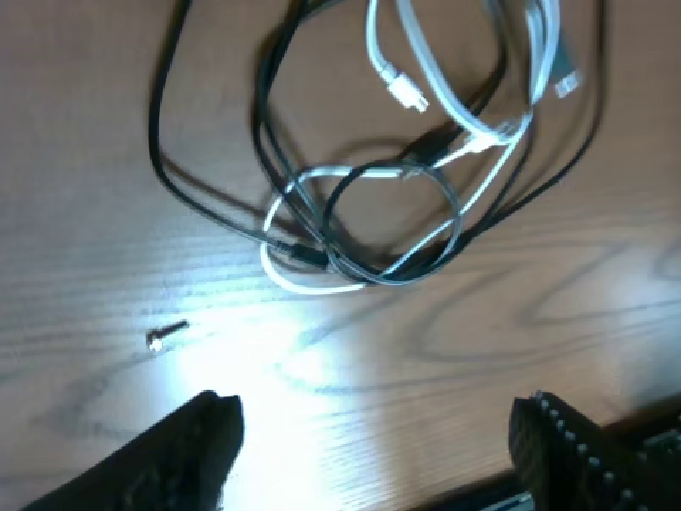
Prompt: In this picture, how far from the camera is the spot at pixel [551, 484]? [centimeters] Number only.
Response: 8.1

Prompt: From this vantage point, how far off is the spot at pixel [146, 344]? [centimeters] Number only.
Response: 26.3

Prompt: How far back from the lens is the spot at pixel [126, 229]? [centimeters] Number only.
Response: 24.0

Prompt: Guess how far the spot at pixel [173, 416] is from the lens. [centimeters] Number only.
Response: 8.2

Prompt: Would you say the spot at pixel [485, 312] sits under 20 cm away from the camera? Write 1 for yes and 0 for no.
Response: 0

